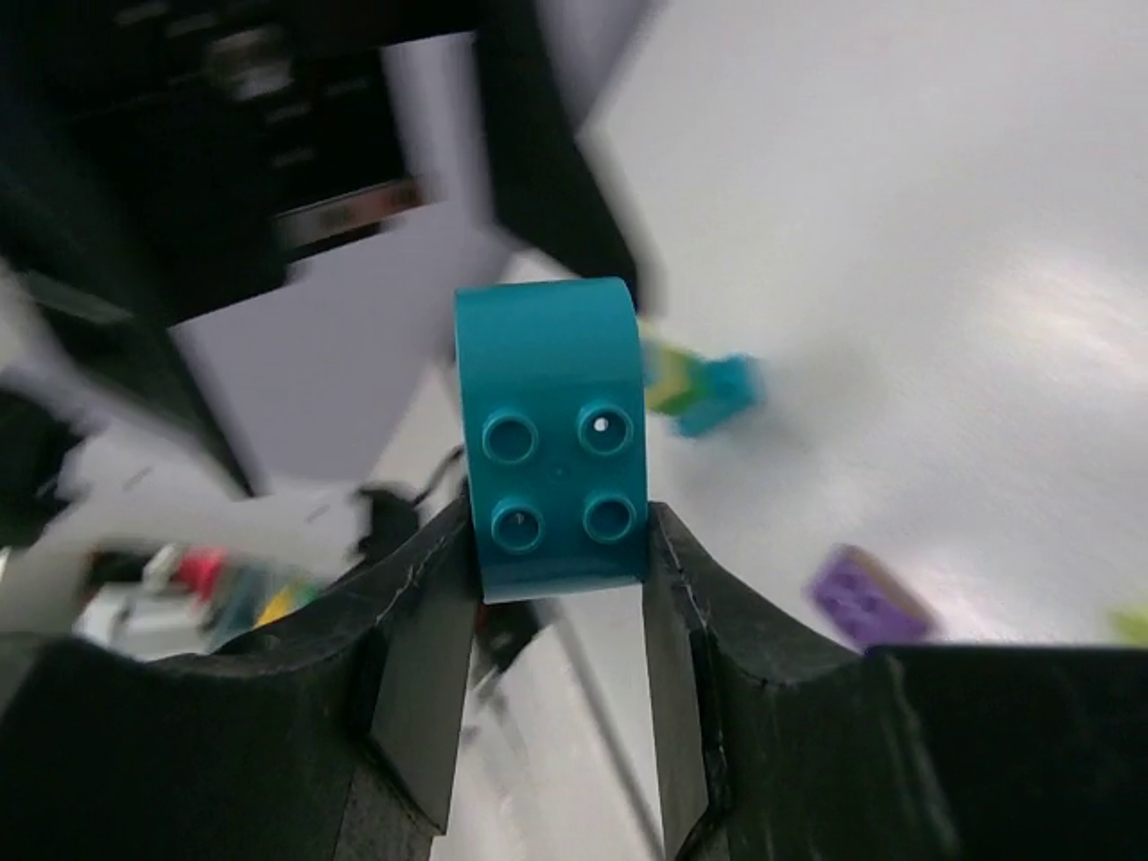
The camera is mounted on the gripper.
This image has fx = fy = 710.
1. Suppose the purple brick at pixel (870, 608) is pushed on its right side, camera view. Does it slide toward the small teal studded plastic brick at pixel (547, 350)?
Yes.
2. If the arm carries something sideways from the purple brick at pixel (870, 608) to the small teal studded plastic brick at pixel (547, 350), which direction does it move across the picture, right or left?
Left.
3. Cropping in from just one edge, from which edge, bottom or top, would the small teal studded plastic brick at pixel (547, 350) survive longer than the purple brick at pixel (870, 608)?
Bottom.
